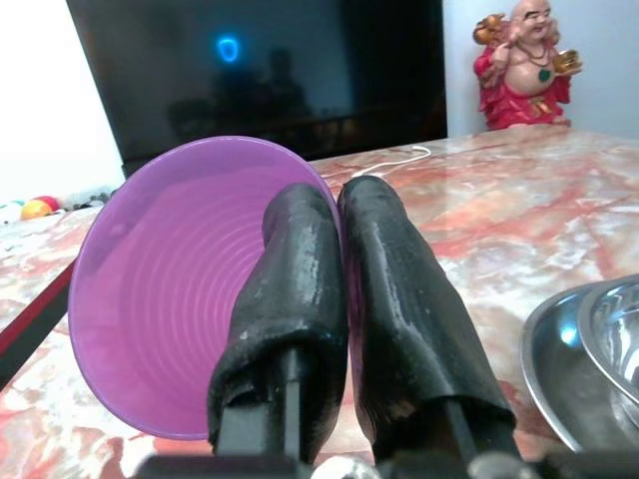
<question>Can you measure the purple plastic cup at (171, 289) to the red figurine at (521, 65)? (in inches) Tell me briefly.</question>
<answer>I'd say 54.7 in.</answer>
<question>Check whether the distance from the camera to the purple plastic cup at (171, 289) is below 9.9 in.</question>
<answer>yes</answer>
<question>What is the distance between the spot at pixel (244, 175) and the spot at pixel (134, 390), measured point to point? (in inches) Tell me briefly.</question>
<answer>About 2.4 in.</answer>
